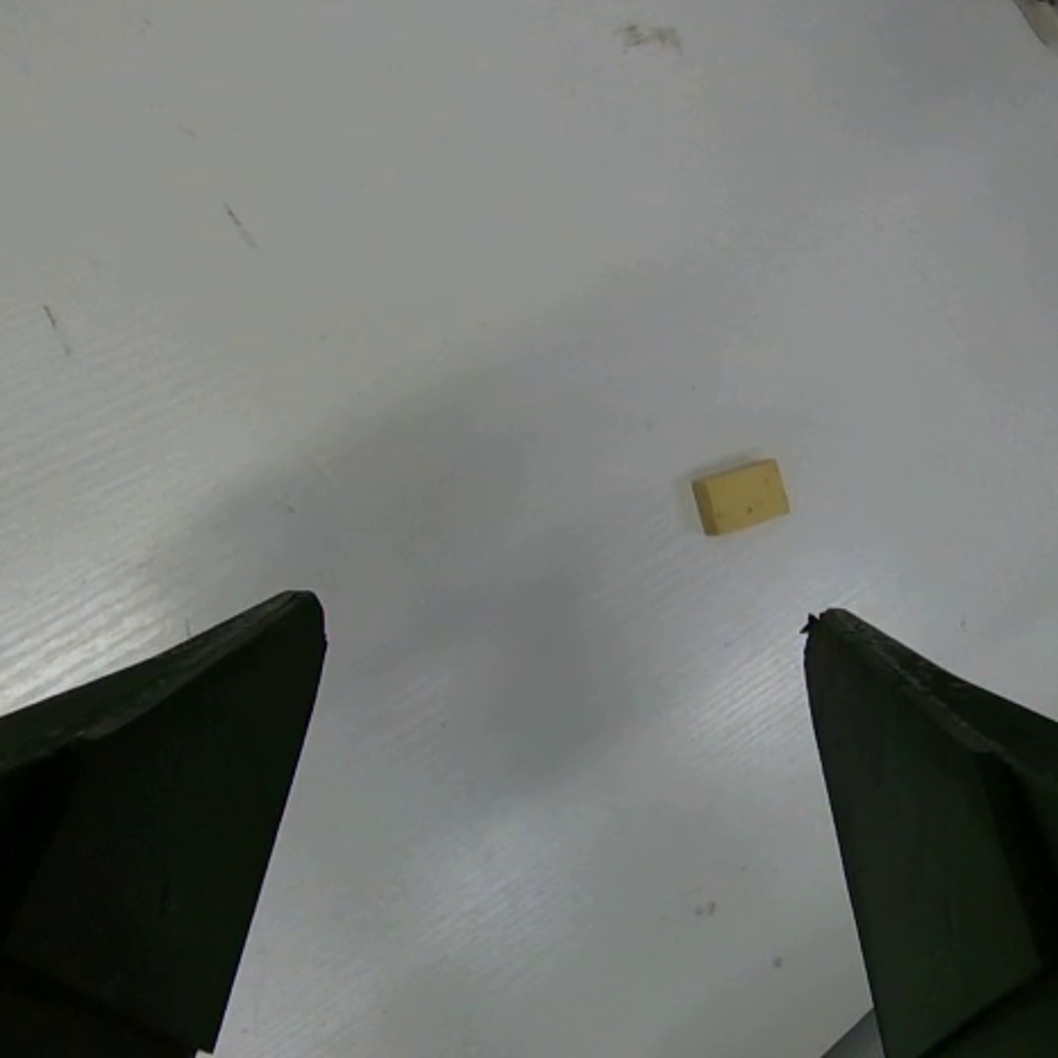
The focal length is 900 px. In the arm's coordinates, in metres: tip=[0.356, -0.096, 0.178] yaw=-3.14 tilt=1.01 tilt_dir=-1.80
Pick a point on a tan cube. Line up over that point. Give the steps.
Tan cube: pixel (739, 500)
Where the gripper would land: (413, 608)
Gap right in the picture ≈ 0.119 m
Gap up in the picture ≈ 0.042 m
Picture right, in the arm's axes = (cos(yaw), sin(yaw)) = (cos(-3.14), sin(-3.14)) = (-1.000, -0.002)
Picture up, in the arm's axes = (-sin(yaw), cos(yaw)) = (0.002, -1.000)
Move = gap right · picture right + gap up · picture up = 0.119 · (-1.000, -0.002) + 0.042 · (0.002, -1.000) = (-0.119, -0.042) m
New position = tip + move = (0.356, -0.096) + (-0.119, -0.042) = (0.237, -0.138) m
Length of the move = √((-0.119)² + (-0.042)²) = 0.126 m
Already lined up (within 0.02 m)? 0.126 ≥ 0.02, so no
